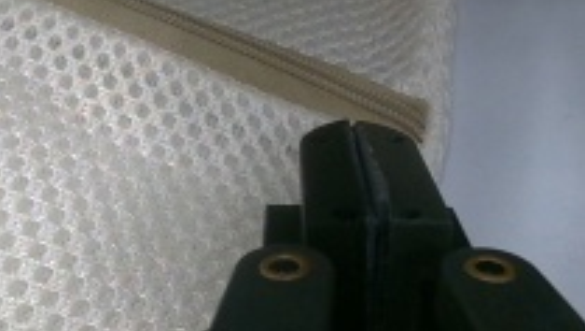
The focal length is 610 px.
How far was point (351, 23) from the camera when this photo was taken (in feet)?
0.42

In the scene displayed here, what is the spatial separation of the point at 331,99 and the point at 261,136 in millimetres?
15

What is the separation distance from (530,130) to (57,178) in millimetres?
93

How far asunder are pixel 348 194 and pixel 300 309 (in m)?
0.02

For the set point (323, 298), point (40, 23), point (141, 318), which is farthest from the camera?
point (40, 23)

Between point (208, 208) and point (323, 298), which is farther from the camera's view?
point (208, 208)

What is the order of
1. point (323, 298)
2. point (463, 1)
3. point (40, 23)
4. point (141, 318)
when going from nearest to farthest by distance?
point (323, 298)
point (141, 318)
point (40, 23)
point (463, 1)

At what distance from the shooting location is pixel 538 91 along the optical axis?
13.1cm

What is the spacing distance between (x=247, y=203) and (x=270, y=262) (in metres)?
0.03

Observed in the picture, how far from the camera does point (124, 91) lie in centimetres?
11.0

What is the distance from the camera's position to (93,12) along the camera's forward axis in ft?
0.39

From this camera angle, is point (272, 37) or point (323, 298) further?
point (272, 37)

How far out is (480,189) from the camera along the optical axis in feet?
0.39

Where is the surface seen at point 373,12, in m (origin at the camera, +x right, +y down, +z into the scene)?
(0.018, -0.033, 0.131)

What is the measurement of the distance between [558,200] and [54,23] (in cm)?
10.2

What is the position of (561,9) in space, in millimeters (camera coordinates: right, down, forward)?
(64, -37, 144)

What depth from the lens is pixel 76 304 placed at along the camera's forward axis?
95 millimetres

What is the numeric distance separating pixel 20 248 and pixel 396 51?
0.08 metres

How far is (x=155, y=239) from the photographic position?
0.331 feet

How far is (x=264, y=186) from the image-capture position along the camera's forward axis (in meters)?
0.10

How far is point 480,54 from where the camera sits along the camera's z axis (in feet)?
0.45

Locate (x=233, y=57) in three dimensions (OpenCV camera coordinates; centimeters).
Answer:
(-1.1, -2.0, 11.6)

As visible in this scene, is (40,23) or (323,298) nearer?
(323,298)
